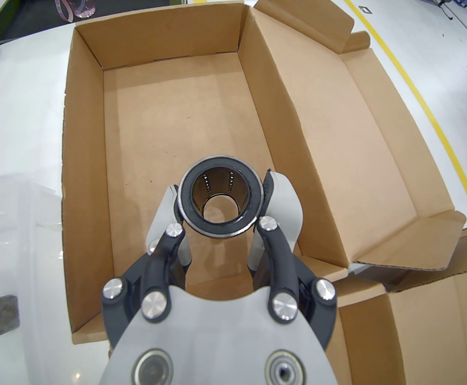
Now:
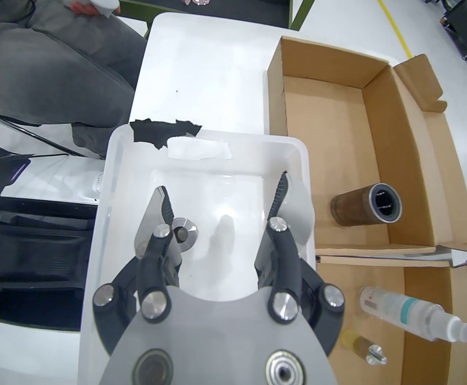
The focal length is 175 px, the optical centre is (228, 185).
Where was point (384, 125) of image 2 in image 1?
[262, 91]
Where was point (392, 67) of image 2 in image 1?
[251, 6]
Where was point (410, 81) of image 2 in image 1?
[294, 19]
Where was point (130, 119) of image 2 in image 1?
out of view
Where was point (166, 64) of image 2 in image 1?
out of view
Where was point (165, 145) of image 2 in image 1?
out of view
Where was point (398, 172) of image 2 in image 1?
[286, 153]
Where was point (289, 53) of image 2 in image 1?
[101, 38]
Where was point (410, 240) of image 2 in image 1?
[318, 254]
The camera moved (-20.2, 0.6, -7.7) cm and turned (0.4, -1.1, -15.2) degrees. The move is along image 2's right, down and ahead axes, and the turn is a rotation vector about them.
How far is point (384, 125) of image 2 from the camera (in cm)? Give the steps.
In image 1: (262, 91)
Lens distortion: too large to triangulate
Estimated depth ≈ 29.1 cm
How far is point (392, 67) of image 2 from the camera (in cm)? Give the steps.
In image 1: (251, 6)
Lens distortion: too large to triangulate
Estimated depth ≈ 28.3 cm
